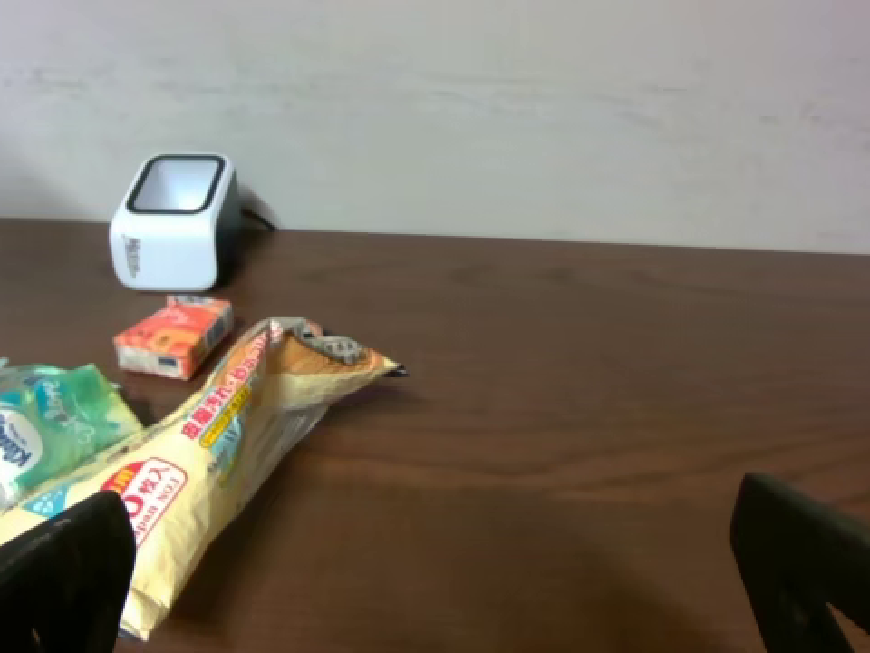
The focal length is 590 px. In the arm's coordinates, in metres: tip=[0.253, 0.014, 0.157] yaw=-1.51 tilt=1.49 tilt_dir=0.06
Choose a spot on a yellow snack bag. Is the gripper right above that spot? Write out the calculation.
Yellow snack bag: at (185, 470)
Where the gripper would land: below the image
Error right in the image: about -0.094 m
Error up in the image: about 0.108 m
Image right, in the arm's axes = (cos(yaw), sin(yaw)) = (cos(-1.51), sin(-1.51)) = (0.061, -0.998)
Image up, in the arm's axes = (-sin(yaw), cos(yaw)) = (0.998, 0.061)
Move = error right * image right + error up * image up = -0.094 * (0.061, -0.998) + 0.108 * (0.998, 0.061) = (0.102, 0.100) m
Target = tip + move = (0.253, 0.014) + (0.102, 0.100) = (0.355, 0.114) m
Distance to move = sqrt(0.102^2 + 0.100^2) = 0.143 m
Lined up (within 0.02 m)? 0.143 >= 0.02, so no
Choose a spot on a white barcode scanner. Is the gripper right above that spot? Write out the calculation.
White barcode scanner: at (178, 214)
Where the gripper would land: below the image
Error right in the image: about -0.200 m
Error up in the image: about 0.391 m
Image right, in the arm's axes = (cos(yaw), sin(yaw)) = (cos(-1.51), sin(-1.51)) = (0.061, -0.998)
Image up, in the arm's axes = (-sin(yaw), cos(yaw)) = (0.998, 0.061)
Move = error right * image right + error up * image up = -0.200 * (0.061, -0.998) + 0.391 * (0.998, 0.061) = (0.378, 0.223) m
Target = tip + move = (0.253, 0.014) + (0.378, 0.223) = (0.631, 0.237) m
Distance to move = sqrt(0.378^2 + 0.223^2) = 0.439 m
Lined up (within 0.02 m)? 0.439 >= 0.02, so no
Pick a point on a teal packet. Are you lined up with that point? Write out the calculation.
Teal packet: at (33, 428)
Where the gripper would land: below the image
Error right in the image: about -0.188 m
Error up in the image: about 0.154 m
Image right, in the arm's axes = (cos(yaw), sin(yaw)) = (cos(-1.51), sin(-1.51)) = (0.061, -0.998)
Image up, in the arm's axes = (-sin(yaw), cos(yaw)) = (0.998, 0.061)
Move = error right * image right + error up * image up = -0.188 * (0.061, -0.998) + 0.154 * (0.998, 0.061) = (0.142, 0.197) m
Target = tip + move = (0.253, 0.014) + (0.142, 0.197) = (0.395, 0.211) m
Distance to move = sqrt(0.142^2 + 0.197^2) = 0.243 m
Lined up (within 0.02 m)? 0.243 >= 0.02, so no
